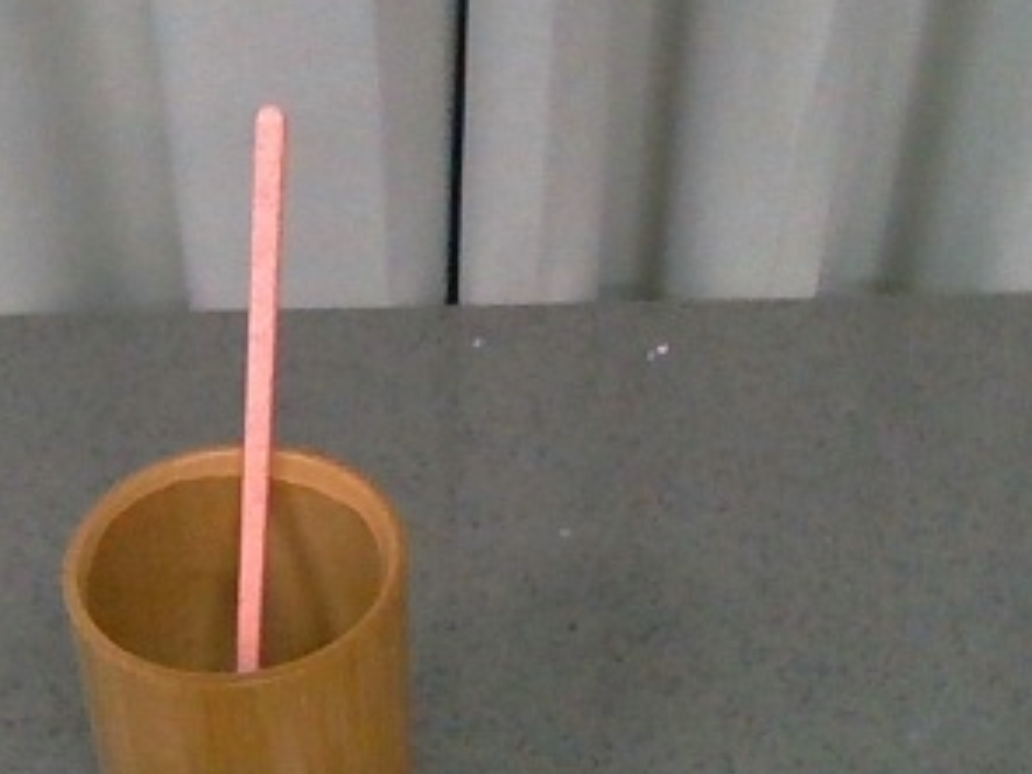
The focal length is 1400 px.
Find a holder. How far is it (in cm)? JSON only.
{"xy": [246, 772], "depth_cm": 31.1}
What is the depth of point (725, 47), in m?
0.62
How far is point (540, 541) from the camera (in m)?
0.52
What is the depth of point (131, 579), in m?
0.35
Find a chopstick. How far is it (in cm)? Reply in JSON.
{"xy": [260, 351], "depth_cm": 35.8}
